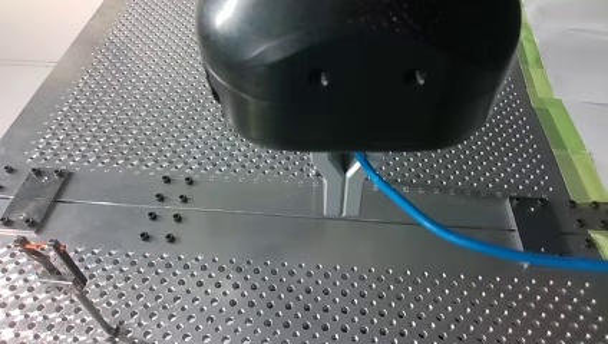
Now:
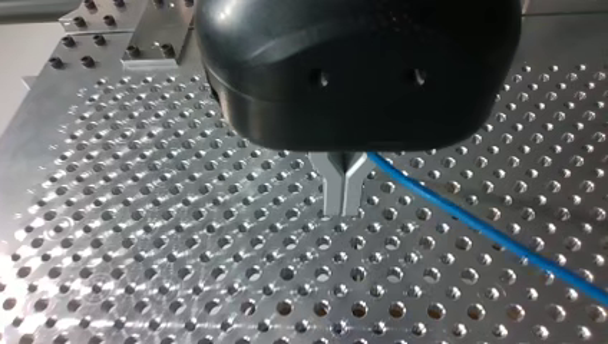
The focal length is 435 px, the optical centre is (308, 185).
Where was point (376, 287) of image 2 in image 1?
out of view
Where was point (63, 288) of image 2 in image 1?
out of view
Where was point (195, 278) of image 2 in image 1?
out of view
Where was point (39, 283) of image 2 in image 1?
out of view
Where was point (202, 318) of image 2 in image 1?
out of view
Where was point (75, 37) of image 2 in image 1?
out of view
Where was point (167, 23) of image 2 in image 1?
[38, 195]
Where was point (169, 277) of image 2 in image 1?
out of view
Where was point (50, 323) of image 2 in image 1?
out of view
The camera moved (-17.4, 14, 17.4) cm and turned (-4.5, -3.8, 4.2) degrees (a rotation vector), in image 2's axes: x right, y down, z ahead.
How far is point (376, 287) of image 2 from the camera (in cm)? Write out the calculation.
Same point in image 1: out of view, so can't triangulate
Depth by eye ≈ 24.2 cm
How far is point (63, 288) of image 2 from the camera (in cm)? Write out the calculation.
Same point in image 1: out of view, so can't triangulate
Depth by eye ≈ 25.6 cm
